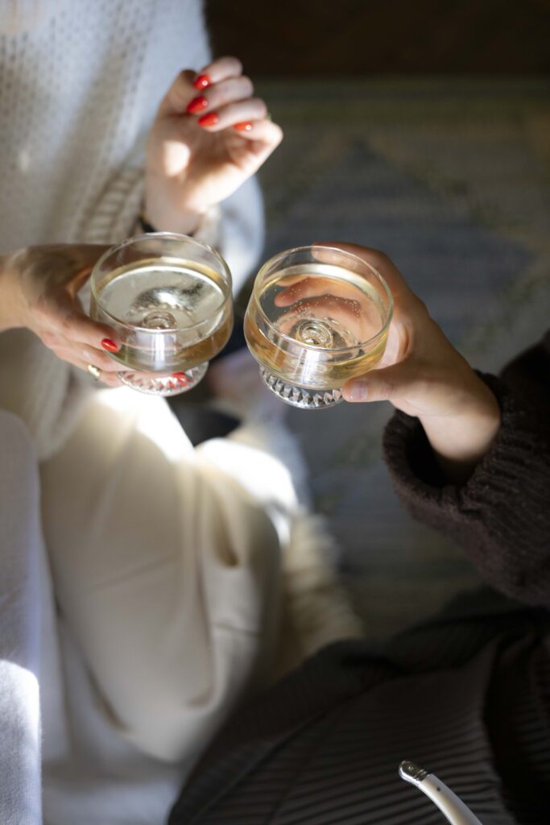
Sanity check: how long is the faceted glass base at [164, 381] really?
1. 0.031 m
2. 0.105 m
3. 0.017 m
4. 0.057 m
4
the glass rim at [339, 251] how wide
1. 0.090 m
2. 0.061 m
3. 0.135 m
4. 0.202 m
1
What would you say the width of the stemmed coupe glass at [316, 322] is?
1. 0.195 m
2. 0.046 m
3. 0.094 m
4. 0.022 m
3
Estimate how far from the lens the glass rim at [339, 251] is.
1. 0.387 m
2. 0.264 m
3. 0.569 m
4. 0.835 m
4
